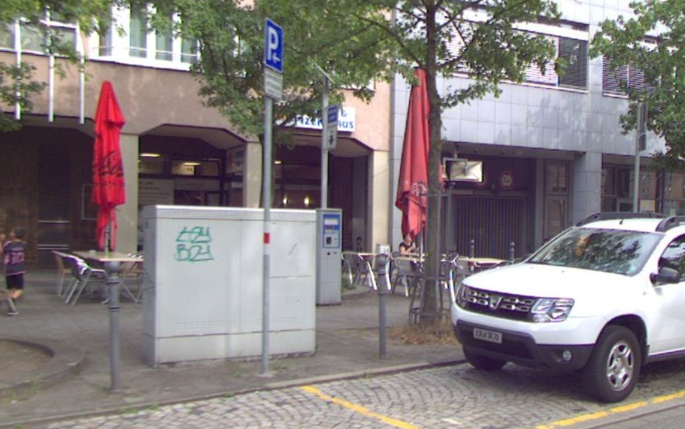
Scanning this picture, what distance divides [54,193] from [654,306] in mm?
16655

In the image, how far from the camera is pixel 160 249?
7.77m

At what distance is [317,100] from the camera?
48.5 ft

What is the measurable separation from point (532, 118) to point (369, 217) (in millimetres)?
5946

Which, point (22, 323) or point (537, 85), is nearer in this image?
point (22, 323)

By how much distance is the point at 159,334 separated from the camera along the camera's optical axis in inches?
306

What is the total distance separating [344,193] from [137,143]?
20.1ft

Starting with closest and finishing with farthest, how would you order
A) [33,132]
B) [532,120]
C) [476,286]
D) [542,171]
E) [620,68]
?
1. [476,286]
2. [33,132]
3. [532,120]
4. [620,68]
5. [542,171]

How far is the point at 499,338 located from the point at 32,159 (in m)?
16.0

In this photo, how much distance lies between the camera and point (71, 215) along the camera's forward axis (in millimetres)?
20656

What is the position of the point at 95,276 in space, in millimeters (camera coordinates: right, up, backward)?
(-4089, -1006, -13570)

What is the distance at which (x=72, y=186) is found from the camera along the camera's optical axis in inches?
813

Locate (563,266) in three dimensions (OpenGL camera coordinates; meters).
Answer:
(2.13, -0.48, -7.60)

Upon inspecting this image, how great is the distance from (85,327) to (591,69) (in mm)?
19015

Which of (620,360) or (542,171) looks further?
(542,171)

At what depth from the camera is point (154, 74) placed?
19.0 meters

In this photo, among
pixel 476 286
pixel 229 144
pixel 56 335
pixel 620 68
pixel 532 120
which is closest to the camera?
pixel 476 286

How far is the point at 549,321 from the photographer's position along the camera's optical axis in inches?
271

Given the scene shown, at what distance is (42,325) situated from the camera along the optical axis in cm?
1050

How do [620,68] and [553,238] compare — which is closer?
[553,238]

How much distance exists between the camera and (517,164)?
27.9 metres

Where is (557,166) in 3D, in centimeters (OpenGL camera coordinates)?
(770, 163, -2836)

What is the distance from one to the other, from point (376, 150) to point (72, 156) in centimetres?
776
